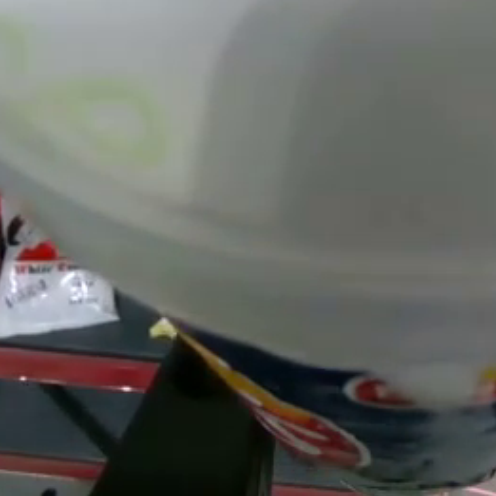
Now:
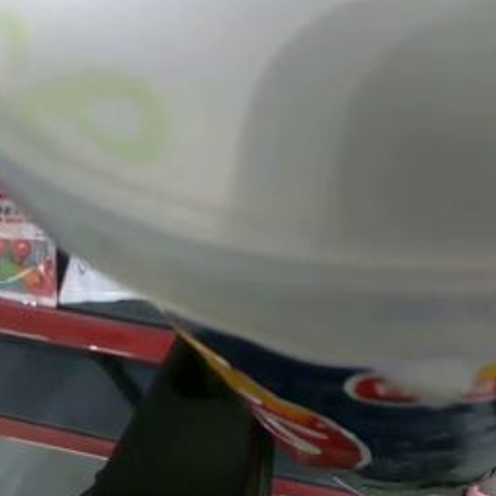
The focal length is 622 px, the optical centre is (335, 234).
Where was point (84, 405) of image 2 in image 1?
[23, 426]
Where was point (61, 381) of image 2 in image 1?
out of view
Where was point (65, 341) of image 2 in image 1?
out of view
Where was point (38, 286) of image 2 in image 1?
out of view
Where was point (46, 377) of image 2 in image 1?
out of view
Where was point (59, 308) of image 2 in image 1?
out of view
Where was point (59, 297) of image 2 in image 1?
out of view
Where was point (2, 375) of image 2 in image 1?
out of view
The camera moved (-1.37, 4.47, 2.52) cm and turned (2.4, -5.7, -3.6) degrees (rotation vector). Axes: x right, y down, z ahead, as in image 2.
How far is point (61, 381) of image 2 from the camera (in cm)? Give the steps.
In image 1: out of view, so can't triangulate
Estimated depth: about 104.0 cm
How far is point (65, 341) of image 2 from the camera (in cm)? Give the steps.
In image 1: out of view, so can't triangulate
Estimated depth: about 69.7 cm
